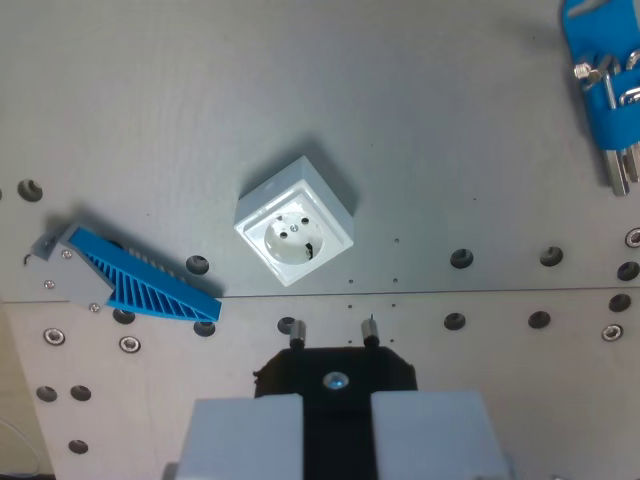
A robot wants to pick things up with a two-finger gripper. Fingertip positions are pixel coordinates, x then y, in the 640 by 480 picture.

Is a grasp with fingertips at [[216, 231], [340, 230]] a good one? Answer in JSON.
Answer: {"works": false, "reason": "finger_hits_object"}

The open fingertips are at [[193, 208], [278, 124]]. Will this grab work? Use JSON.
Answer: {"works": false, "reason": "misses"}

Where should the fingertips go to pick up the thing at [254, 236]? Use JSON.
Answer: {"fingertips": [[239, 240], [336, 177]]}

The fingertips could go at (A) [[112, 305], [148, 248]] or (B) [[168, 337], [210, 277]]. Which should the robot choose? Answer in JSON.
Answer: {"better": "A", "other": "off_balance"}

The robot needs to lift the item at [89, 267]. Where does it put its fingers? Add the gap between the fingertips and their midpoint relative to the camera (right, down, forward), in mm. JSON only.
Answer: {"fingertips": [[143, 319], [184, 252]], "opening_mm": 74, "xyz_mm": [-127, 33, 481]}

